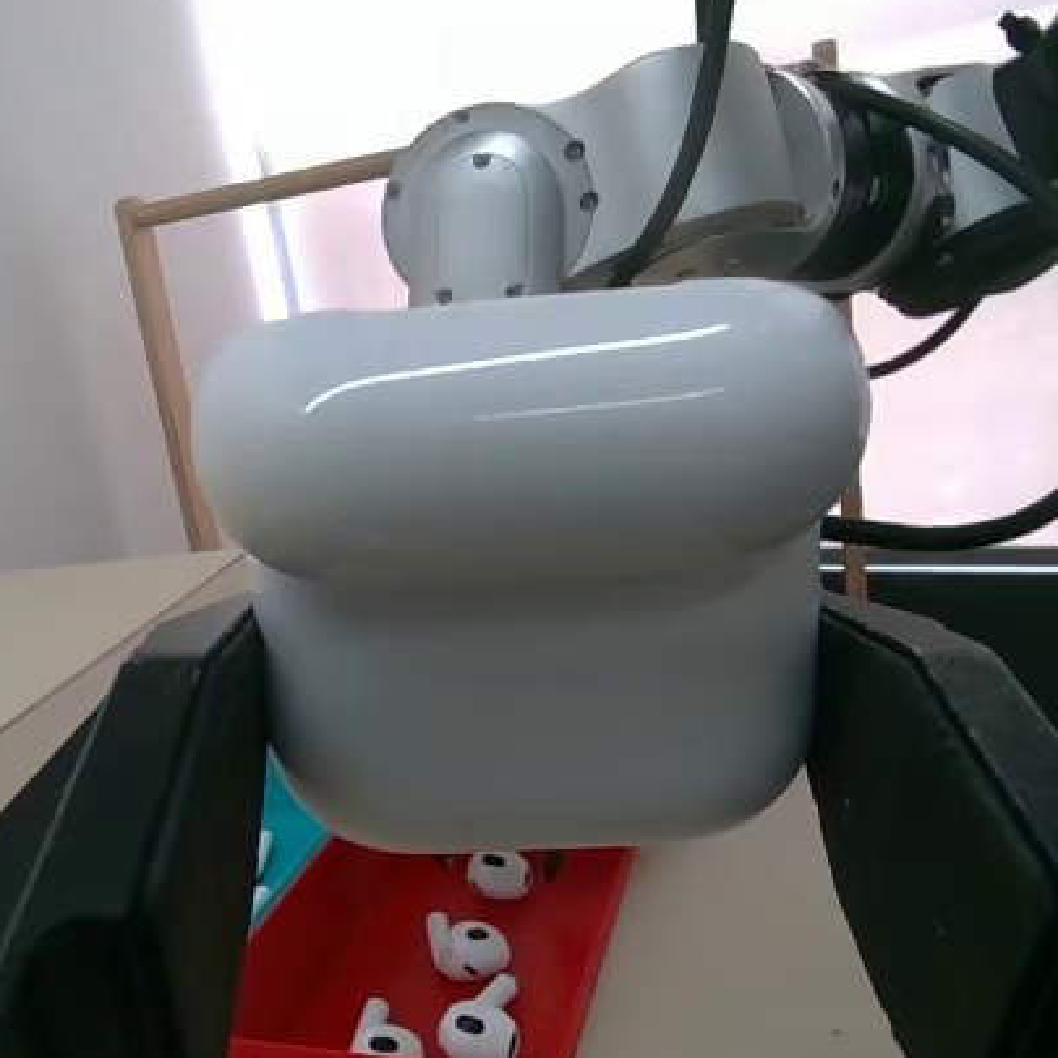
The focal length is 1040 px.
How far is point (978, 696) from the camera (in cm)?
7.1
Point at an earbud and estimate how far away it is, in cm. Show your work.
Pixel: (474, 1033)
Edges: (440, 1025), (515, 1025)
Apparent span = 515 - 440 = 75 px
Real span ≈ 1.7 cm
Distance from the camera = focal length * real span / apparent span = 1040 * 1.7 / 75 = 23.6 cm
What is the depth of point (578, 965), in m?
0.262
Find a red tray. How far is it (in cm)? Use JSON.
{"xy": [340, 941], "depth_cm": 28.5}
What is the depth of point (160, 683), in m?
0.079
